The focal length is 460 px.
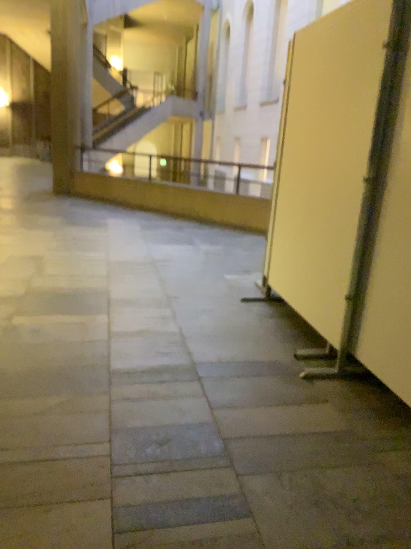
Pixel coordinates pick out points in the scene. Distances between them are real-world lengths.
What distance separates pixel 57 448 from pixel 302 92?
2.55m

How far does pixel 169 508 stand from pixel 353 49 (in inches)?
89.3

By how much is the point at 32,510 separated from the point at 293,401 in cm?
124

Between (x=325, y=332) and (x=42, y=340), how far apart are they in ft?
5.34

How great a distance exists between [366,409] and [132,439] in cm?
111

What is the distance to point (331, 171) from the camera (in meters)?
2.59

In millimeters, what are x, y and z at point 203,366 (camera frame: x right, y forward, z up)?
(-7, 2498, -533)

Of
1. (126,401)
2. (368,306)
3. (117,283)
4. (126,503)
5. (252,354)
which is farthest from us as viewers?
(117,283)

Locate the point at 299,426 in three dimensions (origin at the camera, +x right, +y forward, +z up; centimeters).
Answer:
(42, 201, -69)

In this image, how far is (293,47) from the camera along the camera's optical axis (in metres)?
3.17

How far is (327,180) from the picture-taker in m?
2.64

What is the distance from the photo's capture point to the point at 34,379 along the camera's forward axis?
2.23 m

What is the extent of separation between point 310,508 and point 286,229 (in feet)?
6.68

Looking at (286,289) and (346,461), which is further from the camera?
(286,289)

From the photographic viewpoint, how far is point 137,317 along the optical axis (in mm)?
3102

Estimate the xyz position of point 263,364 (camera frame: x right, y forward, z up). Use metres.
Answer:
(0.33, 2.56, -0.53)

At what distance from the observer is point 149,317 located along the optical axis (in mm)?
3117

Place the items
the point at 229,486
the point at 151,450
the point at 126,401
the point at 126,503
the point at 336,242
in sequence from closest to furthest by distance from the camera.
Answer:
1. the point at 126,503
2. the point at 229,486
3. the point at 151,450
4. the point at 126,401
5. the point at 336,242

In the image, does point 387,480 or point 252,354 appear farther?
point 252,354

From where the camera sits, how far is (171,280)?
12.9ft

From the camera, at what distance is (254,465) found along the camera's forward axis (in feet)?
5.71

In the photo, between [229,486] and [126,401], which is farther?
[126,401]

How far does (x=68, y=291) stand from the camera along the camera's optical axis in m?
3.49
